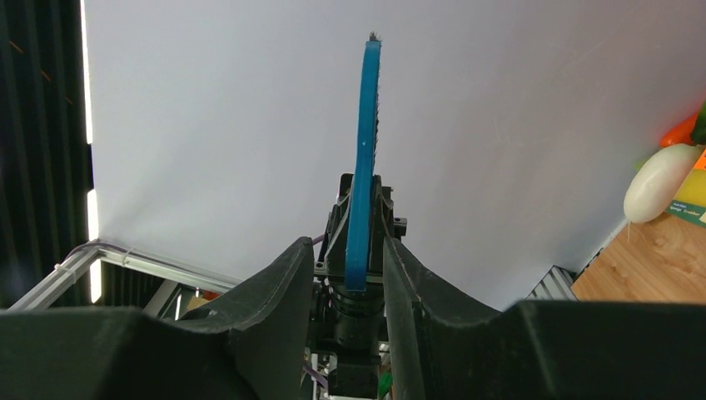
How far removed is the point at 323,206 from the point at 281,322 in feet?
2.012

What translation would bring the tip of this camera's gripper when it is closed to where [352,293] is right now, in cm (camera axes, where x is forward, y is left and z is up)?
(18.0, -0.9, -7.0)

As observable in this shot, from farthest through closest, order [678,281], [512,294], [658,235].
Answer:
[512,294]
[658,235]
[678,281]

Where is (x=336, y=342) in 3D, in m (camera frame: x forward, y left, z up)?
(0.377, 0.013, -0.153)

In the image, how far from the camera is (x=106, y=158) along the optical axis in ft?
2.227

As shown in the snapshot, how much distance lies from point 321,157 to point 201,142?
0.721 ft

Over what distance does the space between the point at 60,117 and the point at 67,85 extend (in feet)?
0.859

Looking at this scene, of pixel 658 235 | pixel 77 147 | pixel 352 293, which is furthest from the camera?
pixel 77 147

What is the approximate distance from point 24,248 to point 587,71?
146.16 inches

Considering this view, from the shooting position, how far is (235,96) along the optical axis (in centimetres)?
59.4

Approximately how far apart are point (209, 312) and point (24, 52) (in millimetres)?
3193

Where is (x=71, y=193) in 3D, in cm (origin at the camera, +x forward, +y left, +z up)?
(311.0, 244.9, 4.0)

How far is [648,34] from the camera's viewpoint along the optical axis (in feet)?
1.642

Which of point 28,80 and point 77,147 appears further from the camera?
point 77,147

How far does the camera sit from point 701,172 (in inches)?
17.30

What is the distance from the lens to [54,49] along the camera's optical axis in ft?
8.296

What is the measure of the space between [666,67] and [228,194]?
74.8 centimetres

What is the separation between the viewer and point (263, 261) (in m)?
0.782

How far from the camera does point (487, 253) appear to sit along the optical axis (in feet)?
2.373

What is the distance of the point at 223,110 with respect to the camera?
0.609m

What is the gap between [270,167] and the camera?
2.162 ft

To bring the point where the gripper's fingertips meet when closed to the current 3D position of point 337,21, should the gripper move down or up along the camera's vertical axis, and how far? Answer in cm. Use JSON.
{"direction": "up", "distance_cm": 27.8}

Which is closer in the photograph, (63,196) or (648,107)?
(648,107)

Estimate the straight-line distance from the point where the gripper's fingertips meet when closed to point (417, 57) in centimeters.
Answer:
46.8

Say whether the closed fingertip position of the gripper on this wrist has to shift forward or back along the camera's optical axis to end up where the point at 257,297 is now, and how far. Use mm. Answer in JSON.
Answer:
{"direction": "back", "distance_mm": 68}

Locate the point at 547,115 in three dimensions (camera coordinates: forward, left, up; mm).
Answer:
(571, -319, 133)

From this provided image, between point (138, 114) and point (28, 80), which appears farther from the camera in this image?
point (28, 80)
